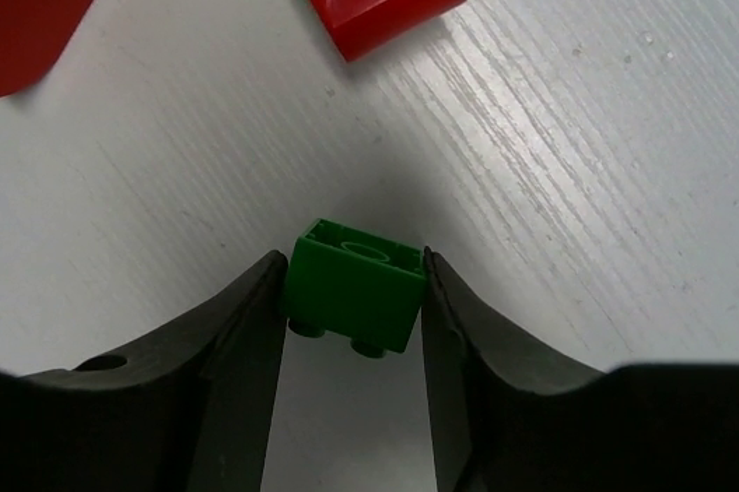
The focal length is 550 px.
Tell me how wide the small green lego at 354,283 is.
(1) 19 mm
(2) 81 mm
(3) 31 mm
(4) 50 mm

3

